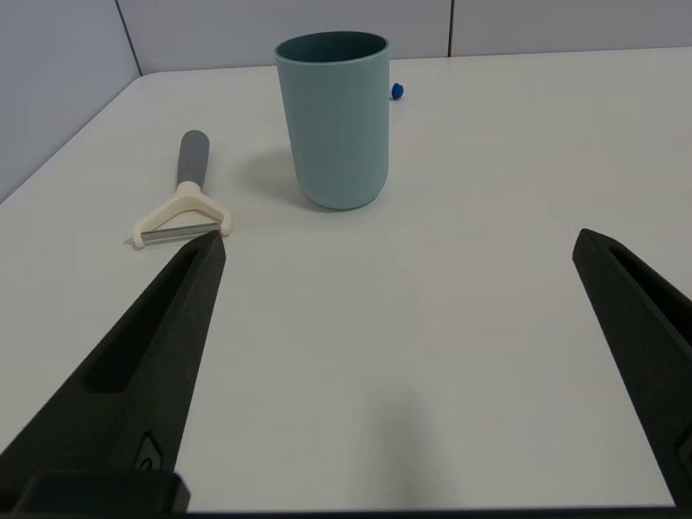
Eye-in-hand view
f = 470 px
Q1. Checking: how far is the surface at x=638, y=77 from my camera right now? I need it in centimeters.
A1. 50.2

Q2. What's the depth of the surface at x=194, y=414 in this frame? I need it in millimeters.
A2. 219

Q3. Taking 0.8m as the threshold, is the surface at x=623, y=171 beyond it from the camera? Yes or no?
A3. No

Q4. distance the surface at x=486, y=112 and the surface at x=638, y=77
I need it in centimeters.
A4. 20.1

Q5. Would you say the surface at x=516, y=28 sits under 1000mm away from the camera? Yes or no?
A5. Yes

